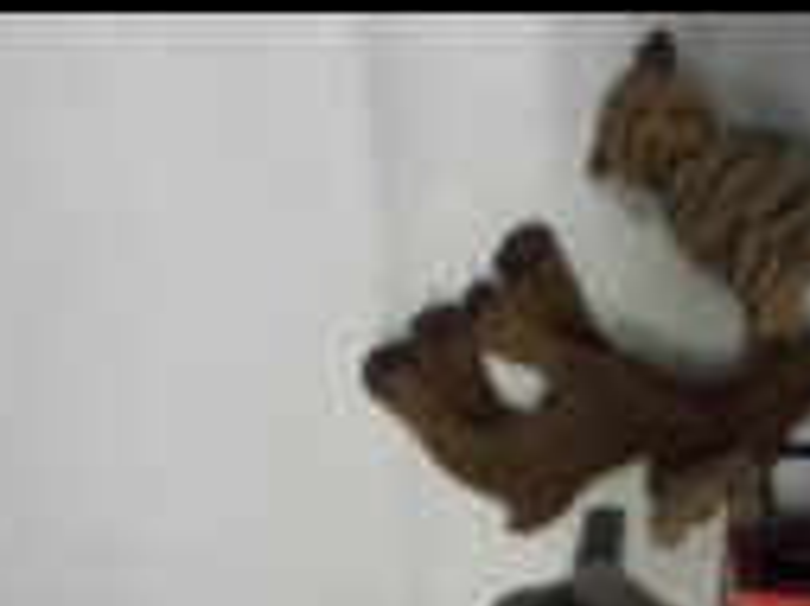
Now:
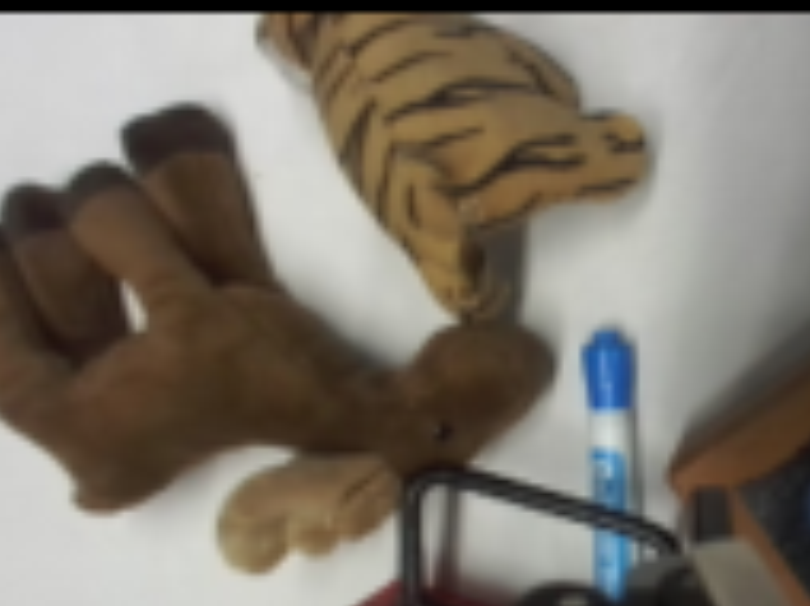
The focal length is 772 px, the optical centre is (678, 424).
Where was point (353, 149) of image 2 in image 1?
[727, 249]
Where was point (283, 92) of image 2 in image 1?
[591, 200]
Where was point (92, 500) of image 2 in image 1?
[527, 524]
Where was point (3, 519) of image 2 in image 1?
[426, 554]
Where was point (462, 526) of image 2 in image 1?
[773, 481]
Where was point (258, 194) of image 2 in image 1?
[580, 277]
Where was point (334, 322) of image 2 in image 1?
[653, 357]
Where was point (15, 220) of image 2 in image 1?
[424, 338]
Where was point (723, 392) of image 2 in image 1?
out of view
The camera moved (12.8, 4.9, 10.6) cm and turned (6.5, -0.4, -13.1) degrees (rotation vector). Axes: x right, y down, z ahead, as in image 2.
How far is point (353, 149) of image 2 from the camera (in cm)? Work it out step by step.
Match in image 1: (727, 249)
Lens distortion: small
Without the rotation = (727, 249) rotated by (-6.5, 0.4, 13.1) degrees = (759, 354)
Shift in x = 759 − 353 = 406 px
Pixels from centre = 759 − 678 = 81 px
Depth = (focal length × move right − pixels from centre × move ahead) ÷ shift = (772 × 12.8 − 81 × 10.6) ÷ 406 = (9881.6 − 858.6) ÷ 406 = 9023 ÷ 406 = 22.2 cm
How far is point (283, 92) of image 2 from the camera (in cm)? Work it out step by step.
Match in image 1: (591, 200)
Lens distortion: small
Without the rotation = (591, 200) rotated by (-6.5, 0.4, 13.1) degrees = (640, 279)
Shift in x = 640 − 283 = 357 px
Pixels from centre = 640 − 678 = -38 px
Depth = (focal length × move right − pixels from centre × move ahead) ÷ shift = (772 × 12.8 − (-38) × 10.6) ÷ 357 = (9881.6 − (-402.8)) ÷ 357 = 10284.4 ÷ 357 = 28.8 cm
